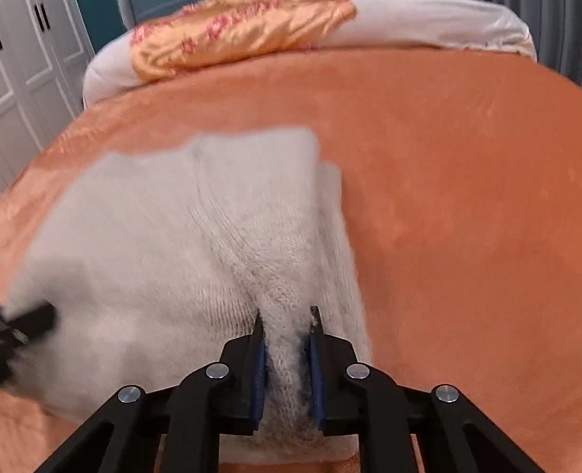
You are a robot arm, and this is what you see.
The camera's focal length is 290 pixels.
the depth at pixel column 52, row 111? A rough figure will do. about 1174 mm
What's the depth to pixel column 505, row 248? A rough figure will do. about 186 mm
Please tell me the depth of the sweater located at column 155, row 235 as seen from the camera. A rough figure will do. about 161 mm
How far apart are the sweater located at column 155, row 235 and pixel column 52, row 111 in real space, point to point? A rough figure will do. about 1825 mm
